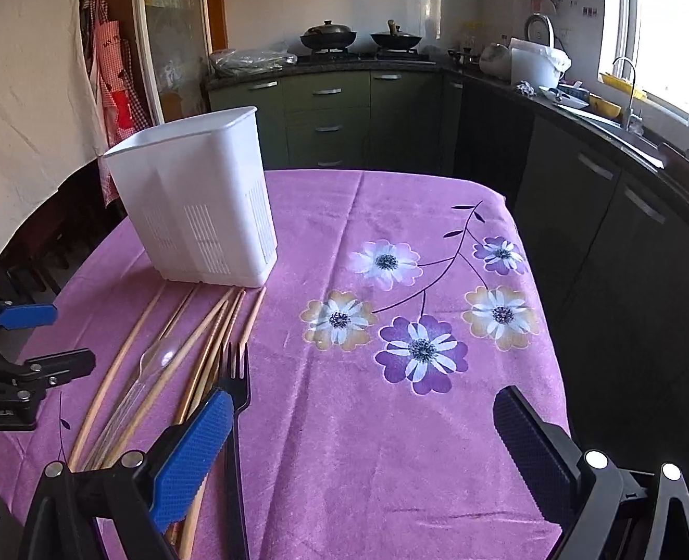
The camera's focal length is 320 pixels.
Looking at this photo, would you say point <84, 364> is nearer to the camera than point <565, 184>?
yes
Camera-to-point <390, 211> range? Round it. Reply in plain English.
39 centimeters from the camera.
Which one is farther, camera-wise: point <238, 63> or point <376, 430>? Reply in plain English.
Point <238, 63> is the farther one.
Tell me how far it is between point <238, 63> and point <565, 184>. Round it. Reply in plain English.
Roughly 163 centimeters in a straight line.
